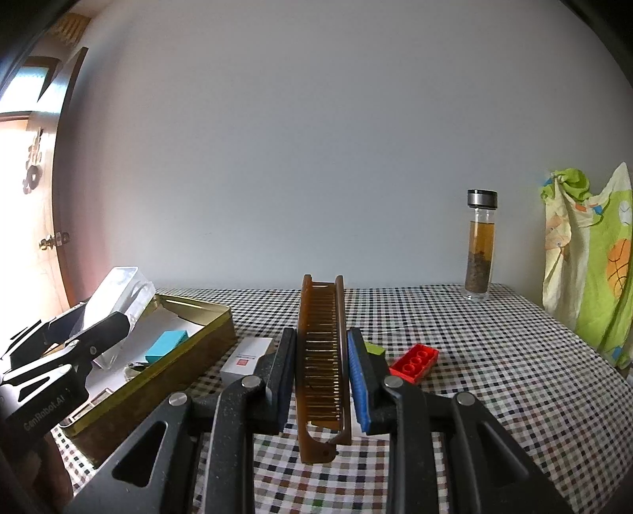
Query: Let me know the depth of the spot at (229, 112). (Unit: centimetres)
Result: Roughly 45.9 centimetres from the viewpoint.
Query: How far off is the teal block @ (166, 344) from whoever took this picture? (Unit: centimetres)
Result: 25.1 centimetres from the camera.
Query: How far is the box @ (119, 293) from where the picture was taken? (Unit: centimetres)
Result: 13.0 centimetres, roughly.
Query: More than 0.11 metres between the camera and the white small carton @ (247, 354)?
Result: yes
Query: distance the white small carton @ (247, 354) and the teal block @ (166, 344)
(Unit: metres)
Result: 0.109 metres
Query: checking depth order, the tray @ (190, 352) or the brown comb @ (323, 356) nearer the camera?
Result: It looks like the brown comb is nearer.
